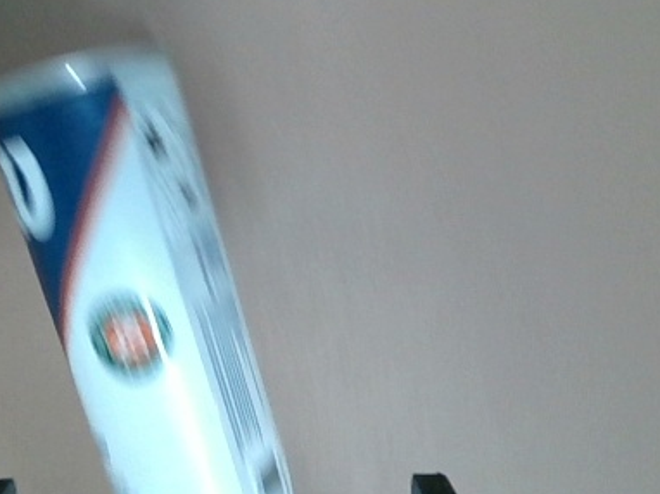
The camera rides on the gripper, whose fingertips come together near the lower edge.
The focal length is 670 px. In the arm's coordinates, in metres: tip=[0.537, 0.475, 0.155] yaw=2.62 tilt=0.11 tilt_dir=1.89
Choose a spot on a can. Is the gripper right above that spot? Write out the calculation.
Can: at (151, 361)
Where the gripper would land: (210, 391)
Error right in the picture ≈ -0.019 m
Error up in the picture ≈ 0.012 m
Picture right, in the arm's axes = (cos(yaw), sin(yaw)) = (cos(2.62), sin(2.62)) = (-0.867, 0.498)
Picture up, in the arm's axes = (-sin(yaw), cos(yaw)) = (-0.498, -0.867)
Move = error right × picture right + error up × picture up = -0.019 × (-0.867, 0.498) + 0.012 × (-0.498, -0.867) = (0.010, -0.020) m
Goal = tip + move = (0.537, 0.475) + (0.010, -0.020) = (0.547, 0.455) m
Distance to move = √(0.010² + (-0.020)²) = 0.022 m
Lined up (within 0.02 m)? 0.022 ≥ 0.02, so no
